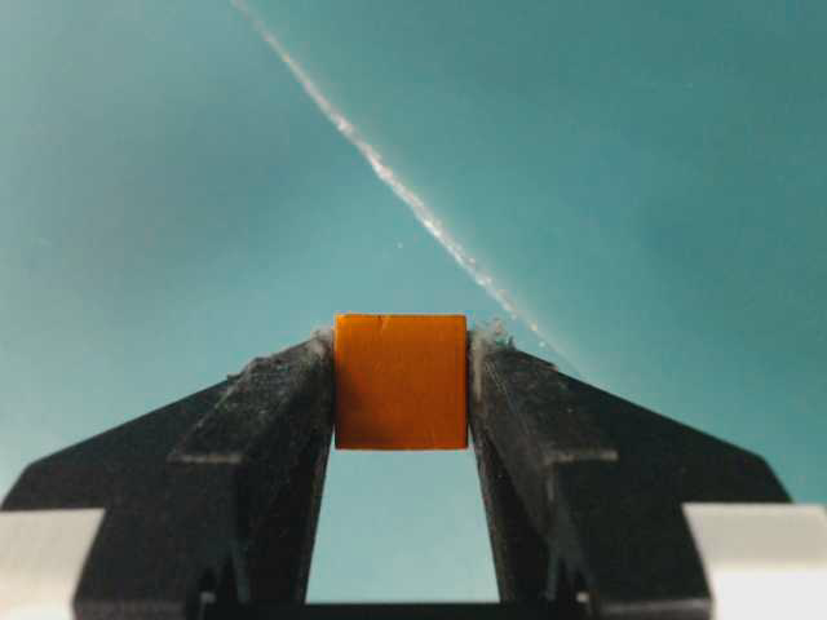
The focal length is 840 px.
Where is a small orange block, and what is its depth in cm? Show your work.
Pixel: (402, 380)
Edge pixels: (400, 314), (400, 450)
Size in the image = 450 − 314 = 136 px
Real size ≈ 2.3 cm
Depth = focal length × real size ÷ size in the image = 840 × 2.3 ÷ 136 = 14.2 cm
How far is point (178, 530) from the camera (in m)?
0.079
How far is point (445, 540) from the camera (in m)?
0.326
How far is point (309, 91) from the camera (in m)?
0.343
